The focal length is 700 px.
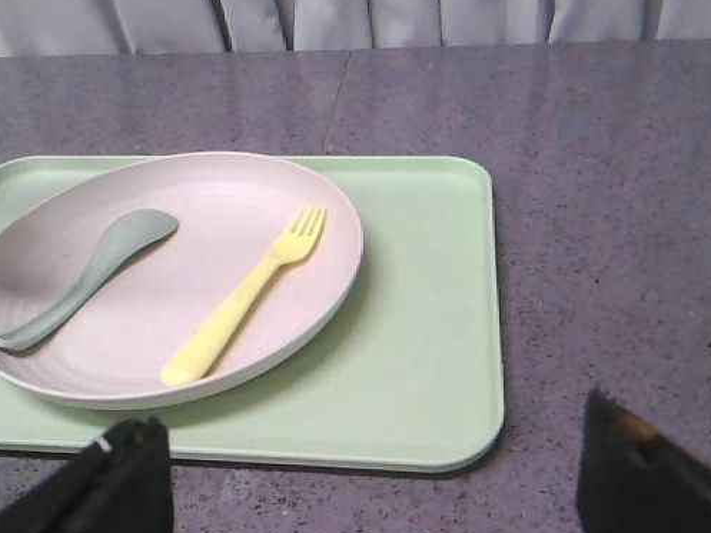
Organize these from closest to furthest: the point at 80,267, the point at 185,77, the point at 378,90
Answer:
the point at 80,267 → the point at 378,90 → the point at 185,77

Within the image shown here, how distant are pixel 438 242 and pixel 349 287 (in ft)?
0.298

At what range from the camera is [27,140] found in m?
0.608

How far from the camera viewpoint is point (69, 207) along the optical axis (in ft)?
1.533

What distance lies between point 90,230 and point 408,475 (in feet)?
0.911

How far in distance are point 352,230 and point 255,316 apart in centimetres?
7.7

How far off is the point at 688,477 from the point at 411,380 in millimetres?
273

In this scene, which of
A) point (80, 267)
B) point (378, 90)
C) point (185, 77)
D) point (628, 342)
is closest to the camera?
point (628, 342)

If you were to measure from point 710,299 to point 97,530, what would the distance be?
1.246 ft

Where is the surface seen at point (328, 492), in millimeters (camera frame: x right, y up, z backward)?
(-12, -101, -314)

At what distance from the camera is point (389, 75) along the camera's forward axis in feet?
2.174

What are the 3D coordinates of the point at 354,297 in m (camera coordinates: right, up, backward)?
(-0.001, -0.018, -0.412)

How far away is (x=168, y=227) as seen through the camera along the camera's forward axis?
465 mm

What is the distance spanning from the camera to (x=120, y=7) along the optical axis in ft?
2.362

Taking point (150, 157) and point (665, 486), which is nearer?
point (665, 486)

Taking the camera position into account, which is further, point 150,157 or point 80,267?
point 150,157

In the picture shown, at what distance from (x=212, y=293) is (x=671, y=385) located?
10.02 inches

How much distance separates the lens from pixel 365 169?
52.1 centimetres

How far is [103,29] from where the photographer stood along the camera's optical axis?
74.3 cm

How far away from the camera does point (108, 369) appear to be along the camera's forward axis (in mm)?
377

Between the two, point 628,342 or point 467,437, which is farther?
point 628,342

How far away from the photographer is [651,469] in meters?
0.090

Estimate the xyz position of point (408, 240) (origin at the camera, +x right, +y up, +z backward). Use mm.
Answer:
(34, 16, -451)
